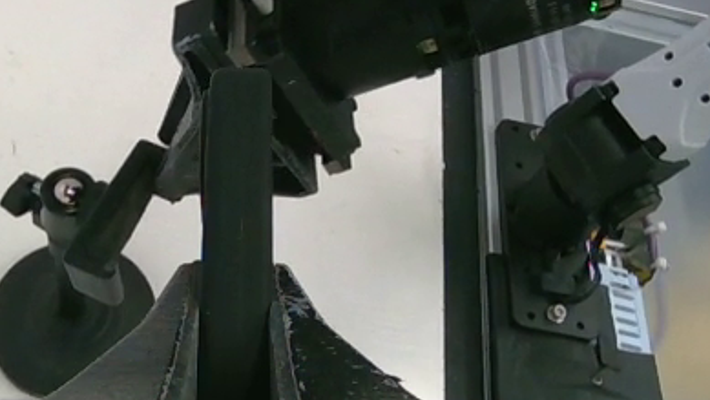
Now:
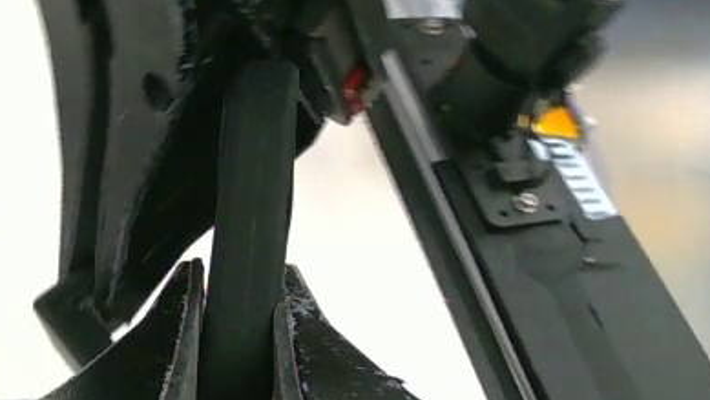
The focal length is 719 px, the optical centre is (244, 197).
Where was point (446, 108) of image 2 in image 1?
[516, 210]
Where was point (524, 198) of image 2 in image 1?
[556, 309]
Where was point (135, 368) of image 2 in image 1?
on the gripper
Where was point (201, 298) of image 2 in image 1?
on the gripper
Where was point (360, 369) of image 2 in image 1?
on the gripper
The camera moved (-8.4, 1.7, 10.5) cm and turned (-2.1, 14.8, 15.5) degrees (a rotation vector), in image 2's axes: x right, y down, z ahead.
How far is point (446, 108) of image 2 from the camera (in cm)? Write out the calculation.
Same point in image 1: (516, 210)
Lens distortion: small
Without the rotation = (516, 210) rotated by (2.1, -14.8, -15.5) degrees = (312, 139)
Disparity in x = 312 - 446 = -134 px
Pixels from centre = 312 - 244 = 68 px
Depth = (focal length * move right - pixels from centre * move ahead) / disparity = (719 * (-8.4) - 68 * 10.5) / (-134) = (-6039.6 - 714) / (-134) = -6753.6 / (-134) = 50.4 cm
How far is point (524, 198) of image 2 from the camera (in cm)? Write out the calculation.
Same point in image 1: (556, 309)
Lens distortion: small
Without the rotation = (556, 309) rotated by (2.1, -14.8, -15.5) degrees = (368, 218)
Disparity in x = 368 - 524 = -156 px
Pixels from centre = 368 - 244 = 124 px
Depth = (focal length * move right - pixels from centre * move ahead) / disparity = (719 * (-8.4) - 124 * 10.5) / (-156) = (-6039.6 - 1302) / (-156) = -7341.6 / (-156) = 47.1 cm
